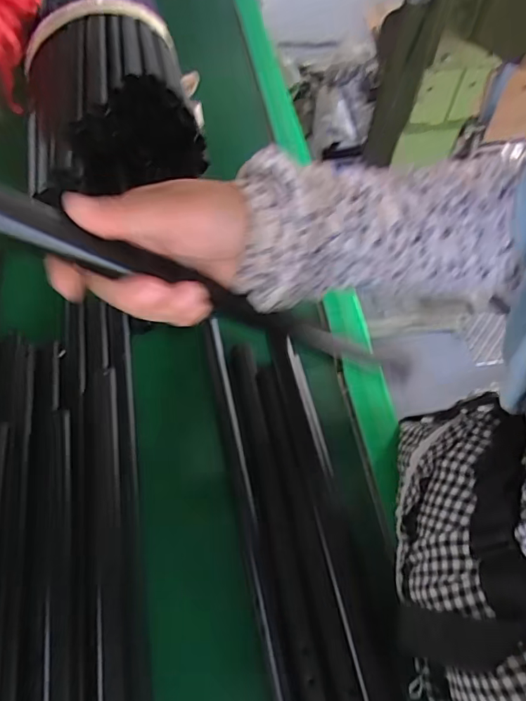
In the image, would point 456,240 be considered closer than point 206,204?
No

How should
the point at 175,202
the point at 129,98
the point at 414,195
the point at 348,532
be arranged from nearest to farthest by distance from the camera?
1. the point at 175,202
2. the point at 414,195
3. the point at 348,532
4. the point at 129,98

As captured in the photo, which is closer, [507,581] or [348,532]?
[507,581]

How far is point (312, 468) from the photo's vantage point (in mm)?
483

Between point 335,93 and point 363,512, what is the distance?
1.712 metres

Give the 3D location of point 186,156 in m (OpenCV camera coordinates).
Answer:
(-0.104, -0.254, 0.656)

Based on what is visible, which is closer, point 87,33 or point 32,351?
point 32,351

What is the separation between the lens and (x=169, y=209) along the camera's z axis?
256 mm

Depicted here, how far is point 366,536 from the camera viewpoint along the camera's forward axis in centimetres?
46.4

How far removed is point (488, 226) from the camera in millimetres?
330

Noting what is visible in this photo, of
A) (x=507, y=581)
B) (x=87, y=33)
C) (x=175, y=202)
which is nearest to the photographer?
(x=175, y=202)

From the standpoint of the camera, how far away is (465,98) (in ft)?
3.827

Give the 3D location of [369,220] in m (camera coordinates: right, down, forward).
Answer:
(0.063, -0.078, 0.308)

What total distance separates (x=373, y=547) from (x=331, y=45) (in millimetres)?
2556

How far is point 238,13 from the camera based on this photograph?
1.169 meters

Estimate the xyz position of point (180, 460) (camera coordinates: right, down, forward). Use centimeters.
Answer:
(-10.4, 13.8, 58.5)

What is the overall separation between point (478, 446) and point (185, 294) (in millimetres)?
251

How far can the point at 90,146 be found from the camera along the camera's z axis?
0.596 m

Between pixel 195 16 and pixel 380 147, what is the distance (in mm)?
515

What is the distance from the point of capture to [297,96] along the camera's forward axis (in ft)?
6.408

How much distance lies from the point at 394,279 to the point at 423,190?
0.057m

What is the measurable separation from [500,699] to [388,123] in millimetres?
1146

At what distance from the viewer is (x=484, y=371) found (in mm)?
472
